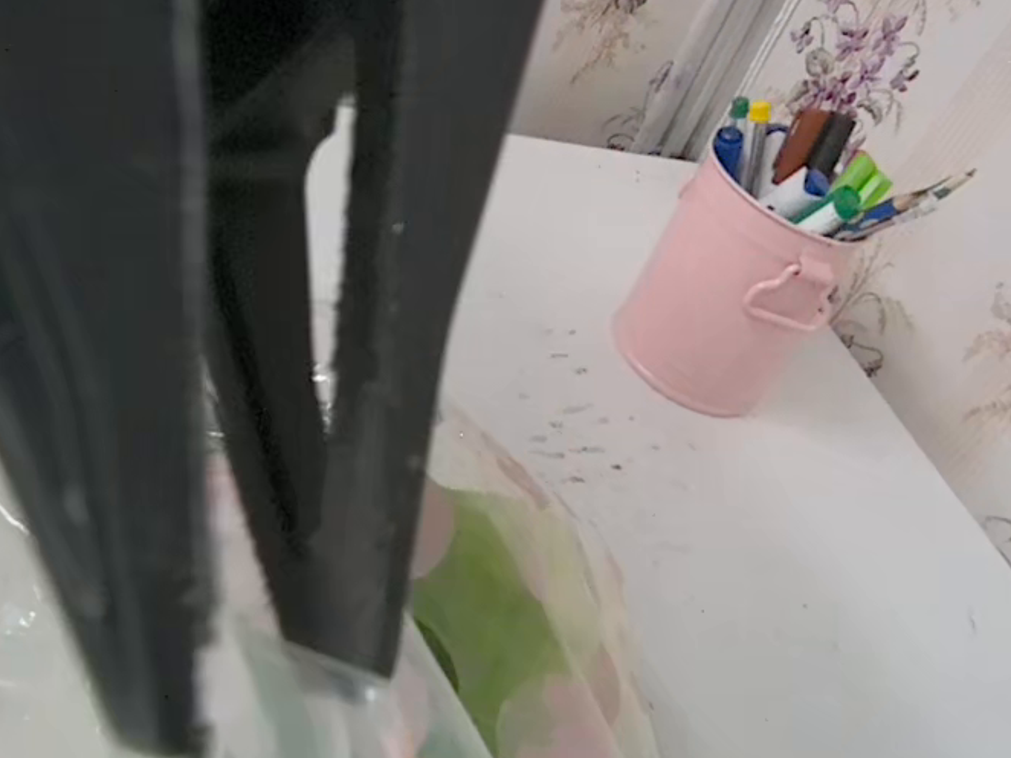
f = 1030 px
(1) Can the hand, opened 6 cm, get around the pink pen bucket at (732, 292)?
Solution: no
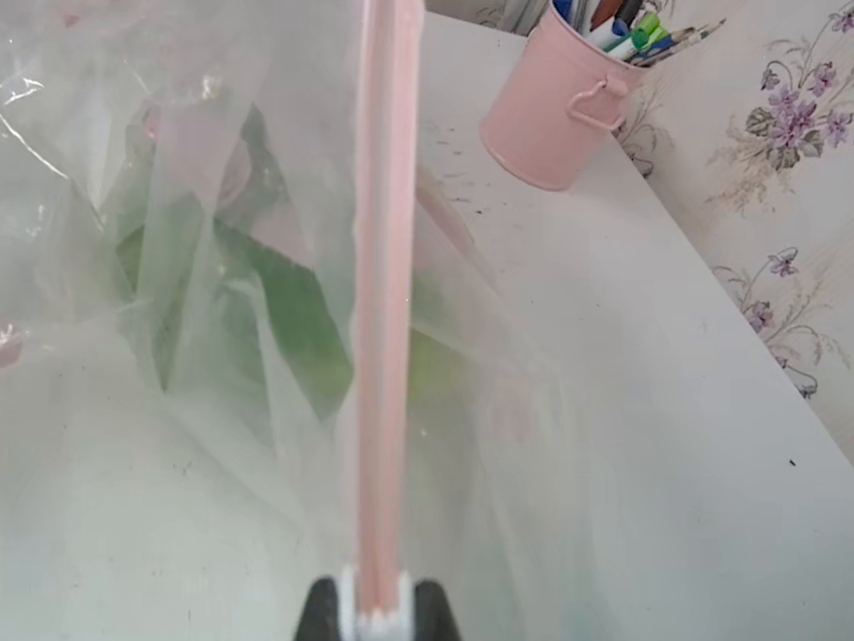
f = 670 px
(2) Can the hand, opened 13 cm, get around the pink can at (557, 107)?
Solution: yes
